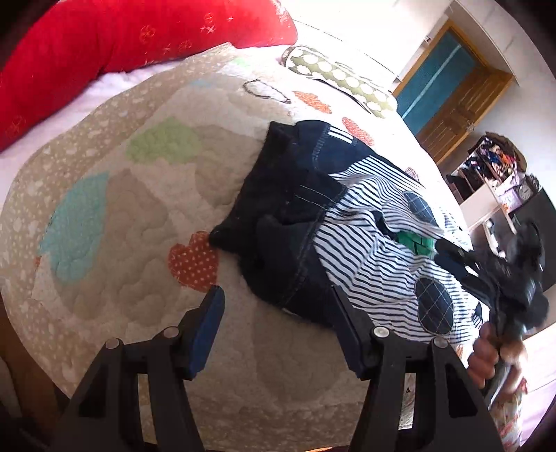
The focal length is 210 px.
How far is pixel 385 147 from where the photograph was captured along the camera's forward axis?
16.92 inches

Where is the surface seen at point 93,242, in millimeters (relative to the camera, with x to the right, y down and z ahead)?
(-136, 6, 116)

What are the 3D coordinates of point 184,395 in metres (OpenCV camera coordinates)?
(-0.028, 0.049, 0.047)

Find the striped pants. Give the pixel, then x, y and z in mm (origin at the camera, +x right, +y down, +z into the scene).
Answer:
(361, 243), at (79, 9, 187)

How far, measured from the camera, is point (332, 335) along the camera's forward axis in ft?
0.529

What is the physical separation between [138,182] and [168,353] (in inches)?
6.11

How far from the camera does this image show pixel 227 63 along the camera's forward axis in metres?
0.389

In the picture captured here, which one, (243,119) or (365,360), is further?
(243,119)

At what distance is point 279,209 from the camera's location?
0.175 m

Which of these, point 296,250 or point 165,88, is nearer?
point 296,250

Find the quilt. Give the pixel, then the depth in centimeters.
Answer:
(115,216), 13.3 centimeters

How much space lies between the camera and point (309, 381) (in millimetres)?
137

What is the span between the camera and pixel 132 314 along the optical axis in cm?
11.0

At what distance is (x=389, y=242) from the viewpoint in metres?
0.233

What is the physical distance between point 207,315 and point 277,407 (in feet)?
0.345

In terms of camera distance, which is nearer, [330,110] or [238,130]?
[238,130]

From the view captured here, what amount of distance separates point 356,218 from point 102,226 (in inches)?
8.89

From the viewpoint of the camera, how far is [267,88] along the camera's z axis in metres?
0.370

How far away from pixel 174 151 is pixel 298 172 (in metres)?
0.129
